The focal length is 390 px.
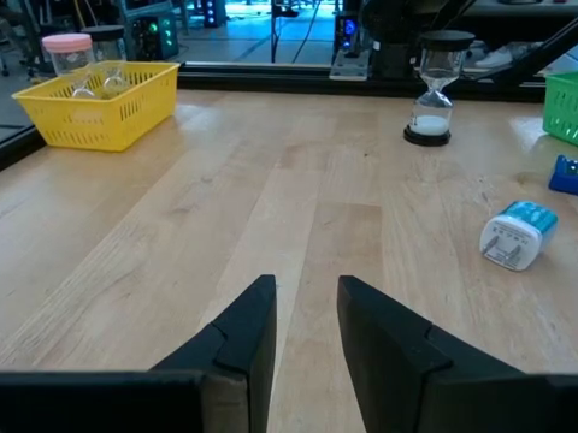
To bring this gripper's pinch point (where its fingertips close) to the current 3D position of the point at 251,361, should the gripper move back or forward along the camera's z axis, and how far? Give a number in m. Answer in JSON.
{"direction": "back", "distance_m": 0.048}

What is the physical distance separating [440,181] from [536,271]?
0.378 ft

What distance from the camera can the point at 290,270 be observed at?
0.782 feet

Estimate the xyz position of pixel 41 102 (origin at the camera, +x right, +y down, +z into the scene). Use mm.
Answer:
(-236, -109, 359)

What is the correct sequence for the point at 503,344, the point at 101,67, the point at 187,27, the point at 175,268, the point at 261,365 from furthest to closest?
the point at 187,27 → the point at 101,67 → the point at 175,268 → the point at 503,344 → the point at 261,365

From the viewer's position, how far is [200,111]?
1.605 feet

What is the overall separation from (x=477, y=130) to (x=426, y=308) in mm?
284

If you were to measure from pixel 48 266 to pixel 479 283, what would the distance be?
0.26m

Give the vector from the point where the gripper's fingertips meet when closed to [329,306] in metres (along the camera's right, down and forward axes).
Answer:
(0.017, 0.029, 0.104)

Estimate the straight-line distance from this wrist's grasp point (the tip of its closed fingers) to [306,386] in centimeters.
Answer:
8.4

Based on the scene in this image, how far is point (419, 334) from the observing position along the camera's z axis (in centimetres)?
7.1

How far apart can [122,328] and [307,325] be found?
9.7 centimetres

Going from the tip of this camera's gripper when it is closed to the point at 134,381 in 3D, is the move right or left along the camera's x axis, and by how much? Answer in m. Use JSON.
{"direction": "left", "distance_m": 0.018}

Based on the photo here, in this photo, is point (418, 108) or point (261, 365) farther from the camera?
point (418, 108)

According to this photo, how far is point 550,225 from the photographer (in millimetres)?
234

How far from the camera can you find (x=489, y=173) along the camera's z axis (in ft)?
1.12

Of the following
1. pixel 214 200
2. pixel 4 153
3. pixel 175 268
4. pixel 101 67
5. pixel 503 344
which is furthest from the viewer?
pixel 101 67

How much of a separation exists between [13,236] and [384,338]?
28.8cm

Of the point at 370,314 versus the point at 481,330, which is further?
the point at 481,330

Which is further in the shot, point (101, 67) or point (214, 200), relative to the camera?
point (101, 67)

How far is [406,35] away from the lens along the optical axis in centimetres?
50.8

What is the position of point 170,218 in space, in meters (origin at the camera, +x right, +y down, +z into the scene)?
(-0.088, 0.001, 0.286)

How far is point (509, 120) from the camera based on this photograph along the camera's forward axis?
0.45 metres

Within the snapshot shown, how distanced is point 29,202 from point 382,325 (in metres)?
0.33

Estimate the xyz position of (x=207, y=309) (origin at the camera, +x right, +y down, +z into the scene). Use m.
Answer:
(-0.045, 0.051, 0.211)

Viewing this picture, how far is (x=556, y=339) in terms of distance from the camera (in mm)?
196

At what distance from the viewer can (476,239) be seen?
0.869 feet
